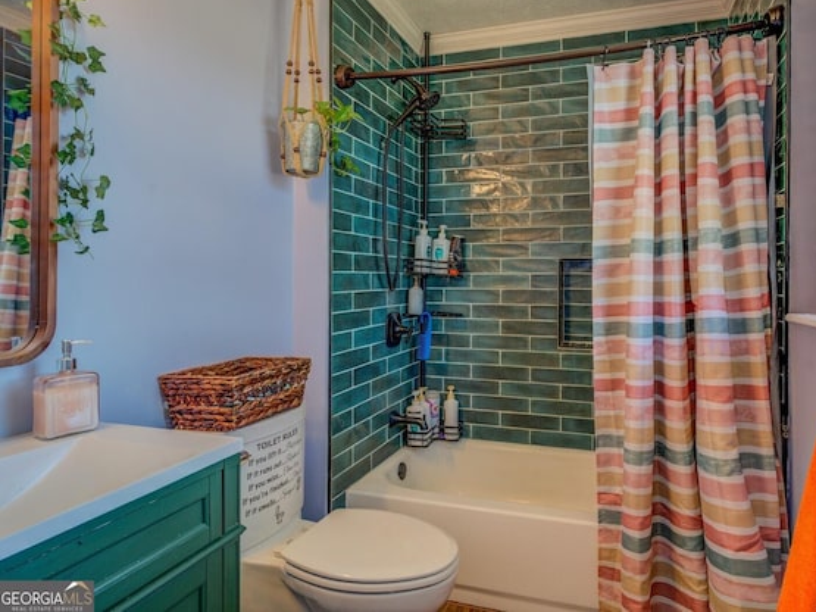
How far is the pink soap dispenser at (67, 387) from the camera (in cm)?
104.6
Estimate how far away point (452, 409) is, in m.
2.62
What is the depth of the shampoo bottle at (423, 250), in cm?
250.8
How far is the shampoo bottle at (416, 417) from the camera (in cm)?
251.6
